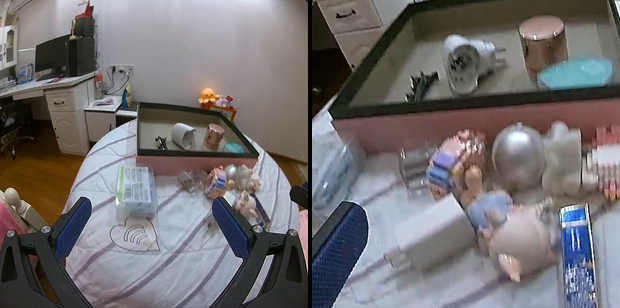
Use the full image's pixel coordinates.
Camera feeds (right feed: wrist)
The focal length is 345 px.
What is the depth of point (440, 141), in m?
0.299
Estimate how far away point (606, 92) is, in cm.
24.5
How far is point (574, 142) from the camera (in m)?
0.231
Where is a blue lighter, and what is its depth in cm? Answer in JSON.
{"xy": [579, 262], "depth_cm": 19.2}
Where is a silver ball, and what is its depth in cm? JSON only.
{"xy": [518, 156], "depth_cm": 24.7}
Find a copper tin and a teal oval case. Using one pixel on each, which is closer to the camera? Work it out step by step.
Copper tin: at (544, 42), depth ≈ 32.5 cm
Teal oval case: at (574, 73), depth ≈ 29.3 cm
Comparison: 29.3 < 32.5
Answer: teal oval case
